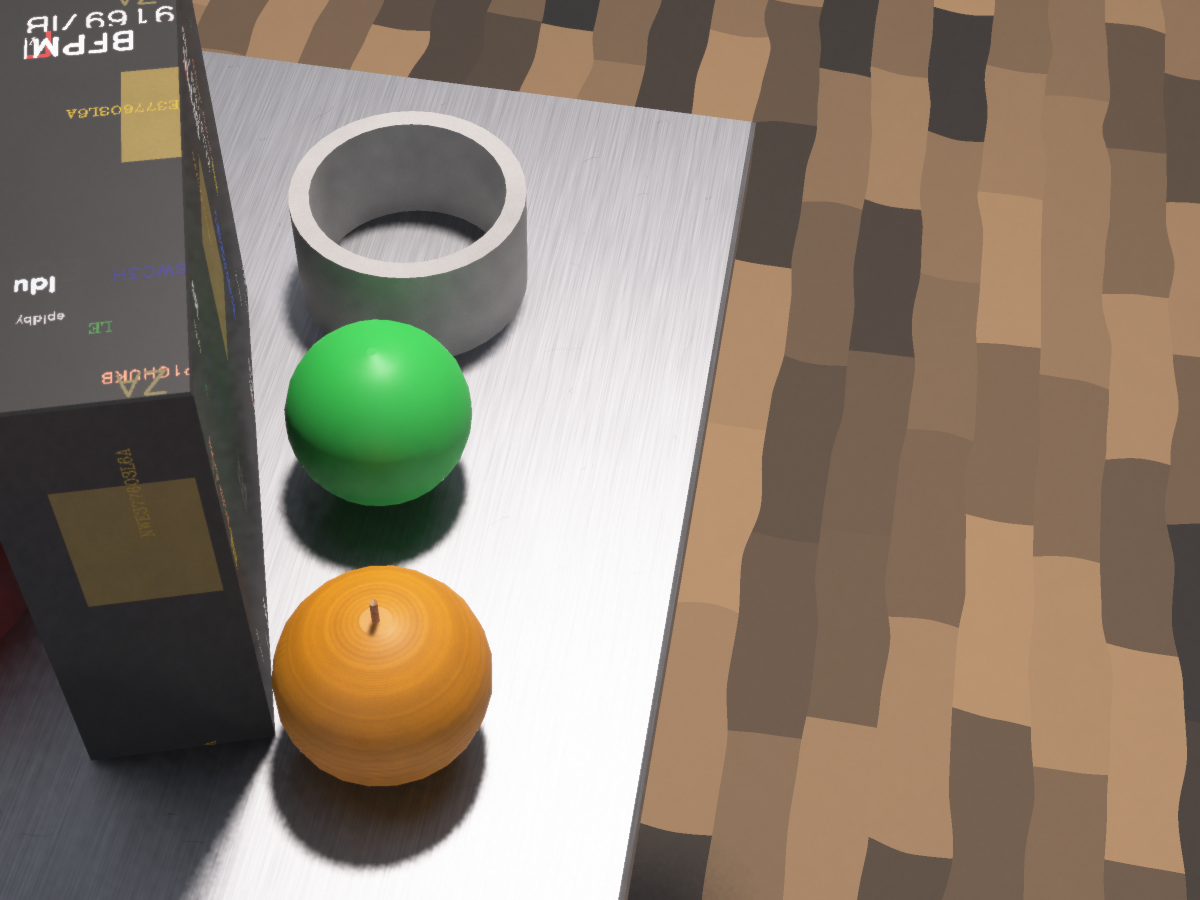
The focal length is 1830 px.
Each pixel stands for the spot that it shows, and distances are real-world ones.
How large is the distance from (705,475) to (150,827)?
895mm

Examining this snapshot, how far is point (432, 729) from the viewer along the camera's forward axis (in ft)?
1.85

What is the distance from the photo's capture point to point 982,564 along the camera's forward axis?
1.41 metres

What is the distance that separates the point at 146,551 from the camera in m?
0.52

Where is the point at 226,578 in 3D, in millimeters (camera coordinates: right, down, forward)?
(-110, 38, 537)

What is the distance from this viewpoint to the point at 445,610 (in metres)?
0.58

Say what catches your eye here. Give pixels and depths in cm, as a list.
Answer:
- ball [378, 412]: 62.4 cm

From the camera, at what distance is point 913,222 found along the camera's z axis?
5.348ft

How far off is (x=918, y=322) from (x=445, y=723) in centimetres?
105.8

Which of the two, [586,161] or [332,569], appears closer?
[332,569]

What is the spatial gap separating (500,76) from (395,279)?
43.24 inches

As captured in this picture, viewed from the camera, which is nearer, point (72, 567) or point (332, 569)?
point (72, 567)

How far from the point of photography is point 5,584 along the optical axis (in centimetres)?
62.4

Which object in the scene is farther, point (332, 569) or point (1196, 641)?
point (1196, 641)

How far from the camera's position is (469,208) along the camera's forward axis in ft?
2.48

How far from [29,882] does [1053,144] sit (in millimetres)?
1335

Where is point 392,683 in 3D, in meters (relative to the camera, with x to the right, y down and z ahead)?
(-0.063, 0.071, 0.558)

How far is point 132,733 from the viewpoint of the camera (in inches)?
23.50
